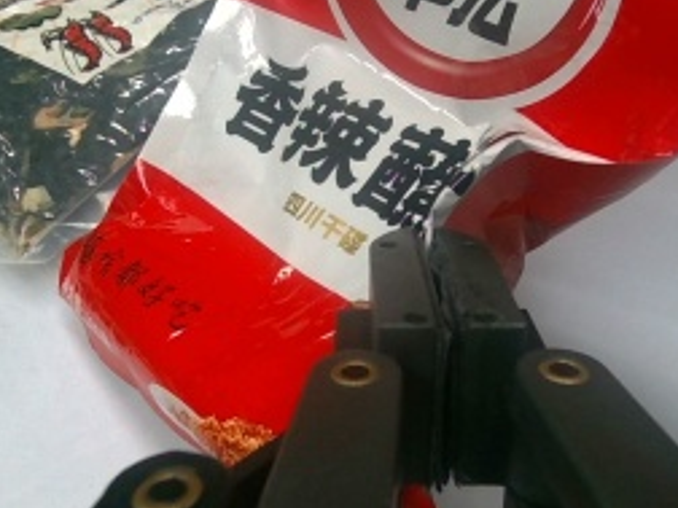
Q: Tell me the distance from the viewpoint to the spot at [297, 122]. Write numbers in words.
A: Six inches
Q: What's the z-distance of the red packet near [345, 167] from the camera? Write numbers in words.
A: Five inches
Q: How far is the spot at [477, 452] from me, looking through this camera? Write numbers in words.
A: Three inches
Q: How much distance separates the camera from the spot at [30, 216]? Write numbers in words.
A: Eight inches
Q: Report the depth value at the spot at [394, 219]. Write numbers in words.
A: Five inches
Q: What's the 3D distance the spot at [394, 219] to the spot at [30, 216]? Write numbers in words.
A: Five inches
